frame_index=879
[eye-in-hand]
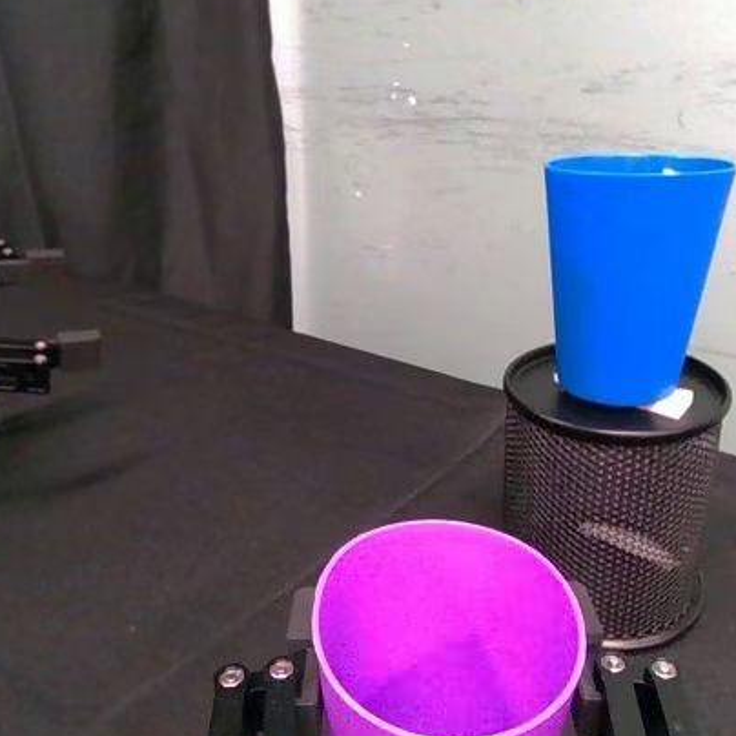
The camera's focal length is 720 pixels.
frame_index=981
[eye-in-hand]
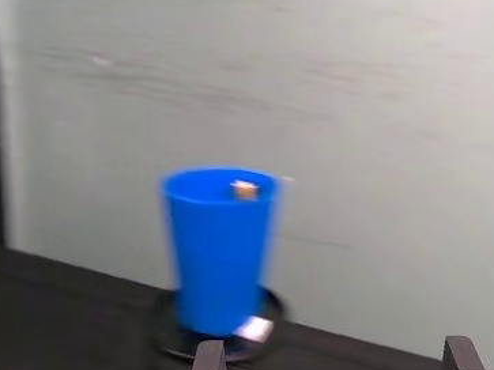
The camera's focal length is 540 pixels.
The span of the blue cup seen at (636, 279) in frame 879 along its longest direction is 0.10 m.
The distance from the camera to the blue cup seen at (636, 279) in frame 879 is 0.23 m.
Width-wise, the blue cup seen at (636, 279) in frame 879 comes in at 0.05 m.
